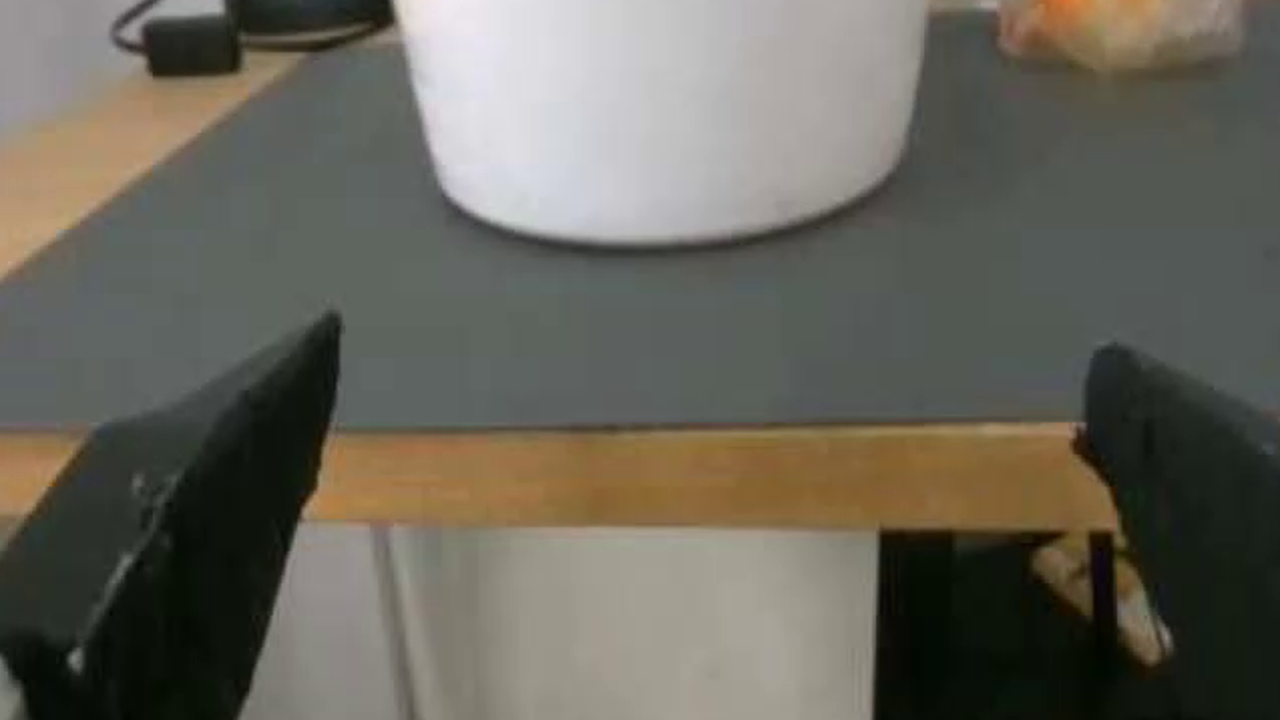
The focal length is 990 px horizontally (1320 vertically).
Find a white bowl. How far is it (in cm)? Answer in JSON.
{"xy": [666, 15], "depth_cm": 30.3}
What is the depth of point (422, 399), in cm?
28.7
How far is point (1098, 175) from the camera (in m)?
0.369
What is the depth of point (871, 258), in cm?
33.3
